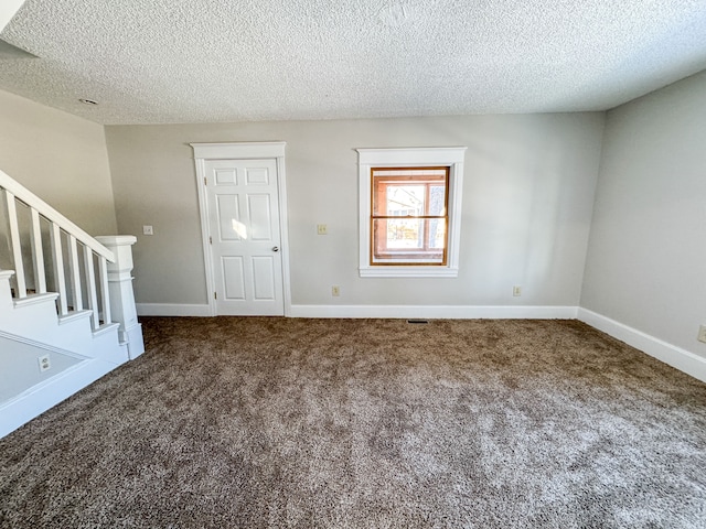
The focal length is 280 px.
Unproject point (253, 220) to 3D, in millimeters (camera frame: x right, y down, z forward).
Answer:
(-1232, -538, 3408)

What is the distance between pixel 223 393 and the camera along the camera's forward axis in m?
1.97

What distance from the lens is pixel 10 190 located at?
164 cm

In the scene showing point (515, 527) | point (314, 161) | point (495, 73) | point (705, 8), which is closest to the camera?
point (515, 527)

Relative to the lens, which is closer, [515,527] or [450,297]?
[515,527]

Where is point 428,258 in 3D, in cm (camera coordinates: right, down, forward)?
(96, -8, 349)

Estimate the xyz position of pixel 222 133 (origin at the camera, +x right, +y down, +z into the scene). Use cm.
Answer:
(-154, -154, 325)

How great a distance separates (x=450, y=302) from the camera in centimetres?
345

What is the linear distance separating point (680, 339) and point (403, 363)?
7.44ft

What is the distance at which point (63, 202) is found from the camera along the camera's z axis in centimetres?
288

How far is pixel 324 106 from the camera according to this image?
277 centimetres

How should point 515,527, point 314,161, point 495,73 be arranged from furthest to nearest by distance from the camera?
point 314,161
point 495,73
point 515,527

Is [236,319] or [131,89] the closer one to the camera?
[131,89]

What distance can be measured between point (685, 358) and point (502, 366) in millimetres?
1414

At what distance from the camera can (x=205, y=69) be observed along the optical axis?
2064 mm

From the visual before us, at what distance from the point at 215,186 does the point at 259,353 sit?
210cm

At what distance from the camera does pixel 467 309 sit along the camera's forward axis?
3424 mm

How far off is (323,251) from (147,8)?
2416 millimetres

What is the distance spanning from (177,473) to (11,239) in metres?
1.74

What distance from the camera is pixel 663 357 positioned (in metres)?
2.37

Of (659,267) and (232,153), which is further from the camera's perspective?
(232,153)

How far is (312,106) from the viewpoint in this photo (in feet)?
9.09

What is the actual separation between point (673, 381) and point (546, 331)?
3.23ft
